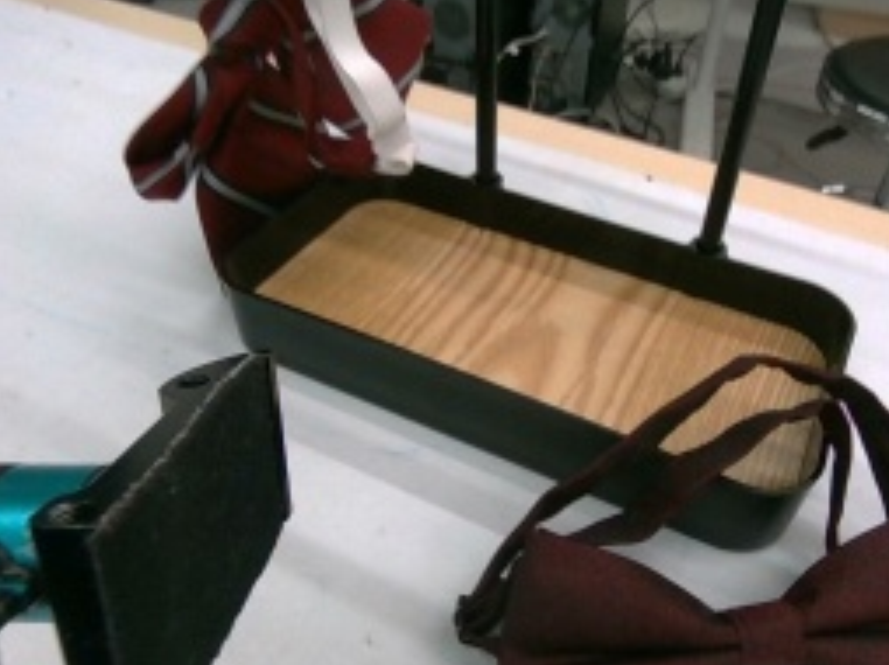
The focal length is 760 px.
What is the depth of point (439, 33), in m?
1.541
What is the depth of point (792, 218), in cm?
34.7
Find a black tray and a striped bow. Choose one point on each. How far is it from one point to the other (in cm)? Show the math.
Black tray: pixel (523, 400), depth ≈ 21.3 cm
Striped bow: pixel (267, 89), depth ≈ 25.7 cm
Difference across the image ≈ 13.4 cm
Depth difference = 25.7 - 21.3 = 4.4 cm
Total distance = √(difference across the image² + depth difference²) = √(13.4² + 4.4²) = 14.1 cm
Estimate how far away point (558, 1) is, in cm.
157.4
